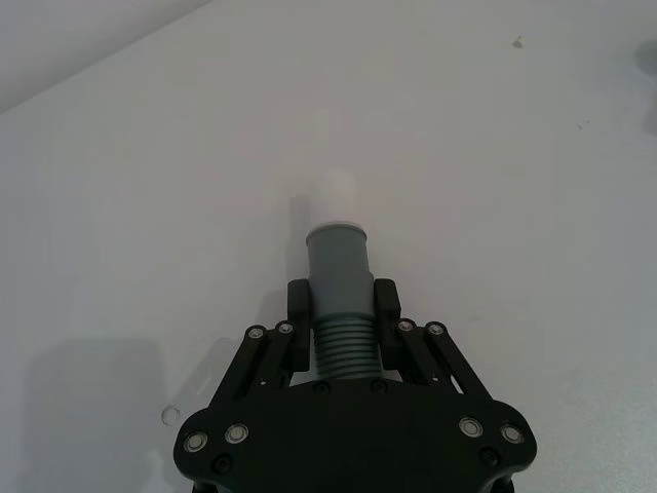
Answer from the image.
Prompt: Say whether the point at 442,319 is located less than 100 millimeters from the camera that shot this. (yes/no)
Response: No.

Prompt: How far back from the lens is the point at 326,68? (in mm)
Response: Around 236 millimeters.

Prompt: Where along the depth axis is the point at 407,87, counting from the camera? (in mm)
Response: Around 218 millimeters.

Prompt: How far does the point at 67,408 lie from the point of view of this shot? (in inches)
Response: Around 6.8 inches.

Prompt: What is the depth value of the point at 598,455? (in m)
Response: Around 0.139 meters.

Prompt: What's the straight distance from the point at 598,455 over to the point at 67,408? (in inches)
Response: Around 8.2 inches.

